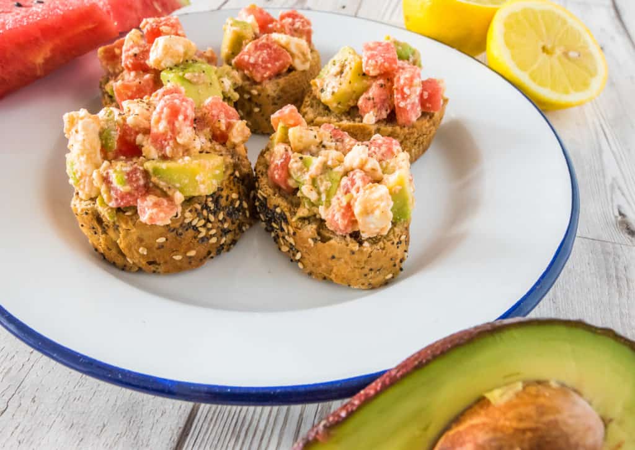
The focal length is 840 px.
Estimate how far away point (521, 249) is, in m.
0.313
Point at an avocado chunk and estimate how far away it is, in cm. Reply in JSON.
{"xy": [189, 174], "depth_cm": 30.6}
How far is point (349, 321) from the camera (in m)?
0.294
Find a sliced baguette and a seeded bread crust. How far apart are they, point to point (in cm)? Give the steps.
Sliced baguette: pixel (384, 127), depth ≈ 37.3 cm
Seeded bread crust: pixel (177, 236), depth ≈ 32.2 cm
Difference in the image plane ≈ 9.6 cm
Depth difference = 37.3 - 32.2 = 5.1 cm
Total distance = √(difference in the image plane² + depth difference²) = √(9.6² + 5.1²) = 10.9 cm
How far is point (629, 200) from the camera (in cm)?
39.6
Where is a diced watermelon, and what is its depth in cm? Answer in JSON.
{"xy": [171, 123], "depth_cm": 30.1}
